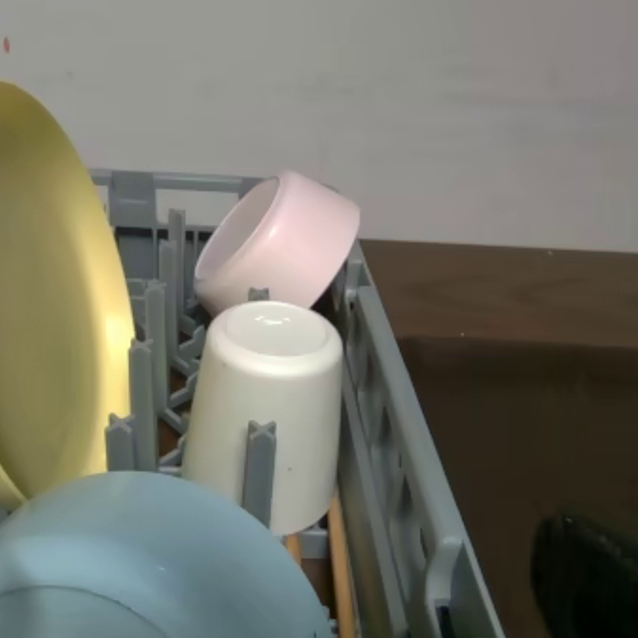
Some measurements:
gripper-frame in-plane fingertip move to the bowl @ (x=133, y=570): 22 millimeters left, 39 millimeters down.
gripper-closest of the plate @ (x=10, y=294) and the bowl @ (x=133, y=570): The bowl.
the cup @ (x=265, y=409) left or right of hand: Right.
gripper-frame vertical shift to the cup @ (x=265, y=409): 69 millimeters down.
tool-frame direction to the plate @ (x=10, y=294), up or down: Down.
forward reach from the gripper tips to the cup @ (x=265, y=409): 140 millimeters.
